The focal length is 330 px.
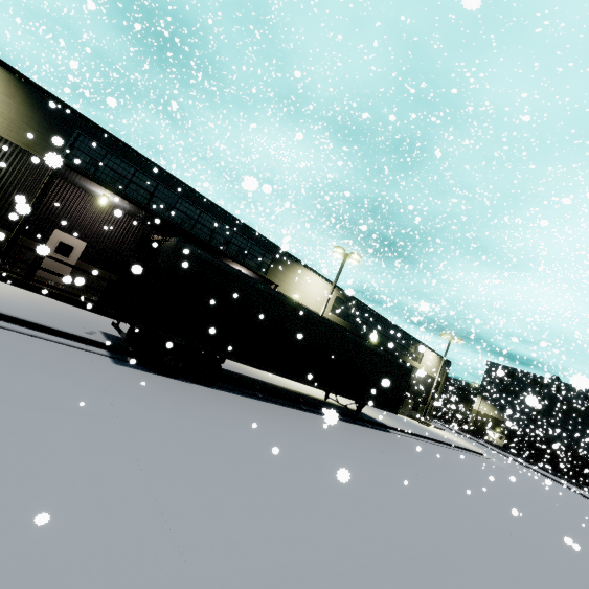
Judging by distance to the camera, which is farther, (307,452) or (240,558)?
(307,452)

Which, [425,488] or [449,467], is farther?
[449,467]

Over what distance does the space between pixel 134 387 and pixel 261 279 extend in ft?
45.9

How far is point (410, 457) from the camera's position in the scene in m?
14.2

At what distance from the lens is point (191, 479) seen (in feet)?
16.5

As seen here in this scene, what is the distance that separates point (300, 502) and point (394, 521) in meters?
2.30

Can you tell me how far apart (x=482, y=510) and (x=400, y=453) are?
383cm

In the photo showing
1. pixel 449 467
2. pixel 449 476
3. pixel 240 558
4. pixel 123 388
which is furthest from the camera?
pixel 449 467

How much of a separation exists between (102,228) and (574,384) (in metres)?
20.8

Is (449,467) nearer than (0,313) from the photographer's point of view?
No

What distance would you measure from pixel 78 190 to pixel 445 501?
20.9 metres

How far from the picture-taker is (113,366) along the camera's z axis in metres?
9.00

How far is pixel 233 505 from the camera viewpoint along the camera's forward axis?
4.79 m

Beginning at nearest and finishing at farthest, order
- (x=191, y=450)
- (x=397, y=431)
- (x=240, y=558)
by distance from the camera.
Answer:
(x=240, y=558), (x=191, y=450), (x=397, y=431)

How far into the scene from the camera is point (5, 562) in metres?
2.69

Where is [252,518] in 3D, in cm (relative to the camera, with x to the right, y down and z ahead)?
(-56, 306, 467)

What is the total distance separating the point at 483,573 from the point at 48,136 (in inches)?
819

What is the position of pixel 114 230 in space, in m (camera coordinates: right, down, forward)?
(-10.00, -3.58, 19.00)

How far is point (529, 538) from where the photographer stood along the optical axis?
9.66 meters

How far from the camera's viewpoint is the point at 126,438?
17.8ft

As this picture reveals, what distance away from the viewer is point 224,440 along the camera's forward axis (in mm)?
7094

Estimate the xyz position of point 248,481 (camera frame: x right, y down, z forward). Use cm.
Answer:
(-76, 313, 571)

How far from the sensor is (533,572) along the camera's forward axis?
7090 mm
